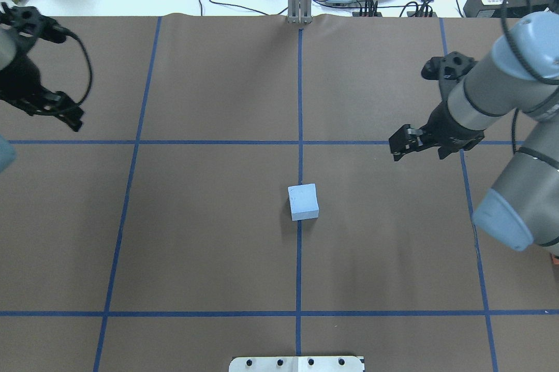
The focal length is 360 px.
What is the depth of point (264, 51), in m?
0.995
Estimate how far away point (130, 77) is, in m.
0.964
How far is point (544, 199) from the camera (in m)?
0.419
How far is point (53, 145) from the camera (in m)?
0.890
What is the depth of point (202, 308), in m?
0.760
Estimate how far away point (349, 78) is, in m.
0.974
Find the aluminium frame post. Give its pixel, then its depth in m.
(299, 12), 0.989 m
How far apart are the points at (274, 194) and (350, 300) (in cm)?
29.4
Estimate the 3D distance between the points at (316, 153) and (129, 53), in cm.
58.5
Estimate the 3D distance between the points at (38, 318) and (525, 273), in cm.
103.4
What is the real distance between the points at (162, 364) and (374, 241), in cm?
50.5
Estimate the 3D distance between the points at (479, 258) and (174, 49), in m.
0.931
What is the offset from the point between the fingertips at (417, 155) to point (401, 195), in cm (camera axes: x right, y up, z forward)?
1.2, -8.0, 16.9
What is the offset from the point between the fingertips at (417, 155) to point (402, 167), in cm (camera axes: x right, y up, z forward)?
2.1, -1.2, 19.6
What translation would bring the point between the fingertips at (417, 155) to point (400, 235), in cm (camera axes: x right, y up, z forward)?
0.2, -17.1, 13.6
